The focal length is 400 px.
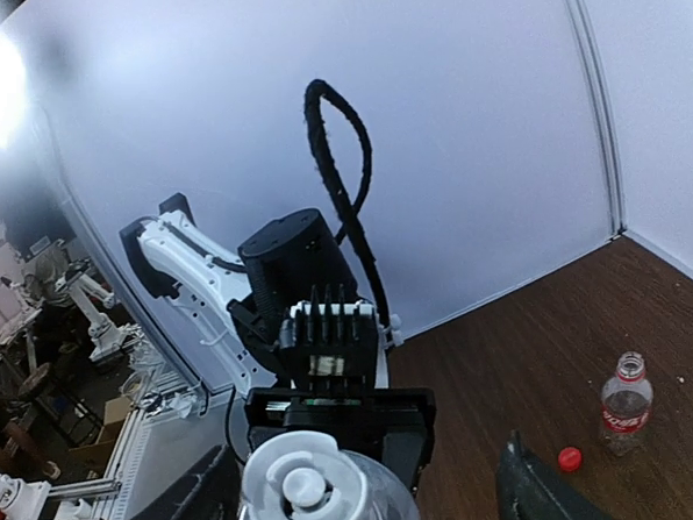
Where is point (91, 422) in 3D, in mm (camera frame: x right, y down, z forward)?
(-1791, 1131, 2202)

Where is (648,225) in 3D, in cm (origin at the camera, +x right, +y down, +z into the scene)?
(61.1, -7.0, 63.5)

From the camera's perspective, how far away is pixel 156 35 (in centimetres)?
52.7

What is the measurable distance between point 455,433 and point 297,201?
17.85 inches

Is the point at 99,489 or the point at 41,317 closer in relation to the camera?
the point at 99,489

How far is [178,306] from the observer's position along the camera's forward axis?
19.12 inches

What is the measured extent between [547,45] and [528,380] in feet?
1.942

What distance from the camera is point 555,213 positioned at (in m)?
0.730

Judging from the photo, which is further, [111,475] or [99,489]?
[111,475]

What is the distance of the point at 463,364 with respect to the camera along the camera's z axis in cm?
63.0

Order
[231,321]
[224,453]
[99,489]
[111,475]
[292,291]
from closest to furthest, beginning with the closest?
1. [224,453]
2. [292,291]
3. [231,321]
4. [99,489]
5. [111,475]

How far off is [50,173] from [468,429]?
2.786ft

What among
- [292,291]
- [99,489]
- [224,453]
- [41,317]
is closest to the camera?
[224,453]

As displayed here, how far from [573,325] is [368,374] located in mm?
572

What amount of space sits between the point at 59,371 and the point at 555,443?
392.4cm

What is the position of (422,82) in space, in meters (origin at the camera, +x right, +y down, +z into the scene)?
(0.126, -0.298, 0.606)

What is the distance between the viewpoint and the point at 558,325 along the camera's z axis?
599 millimetres

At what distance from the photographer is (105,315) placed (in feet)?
4.077

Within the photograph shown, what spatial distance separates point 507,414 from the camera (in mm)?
507

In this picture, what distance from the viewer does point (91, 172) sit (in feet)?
1.994

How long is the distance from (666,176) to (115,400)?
2.147 meters

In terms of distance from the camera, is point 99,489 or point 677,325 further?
point 99,489

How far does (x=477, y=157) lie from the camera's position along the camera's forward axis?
670mm
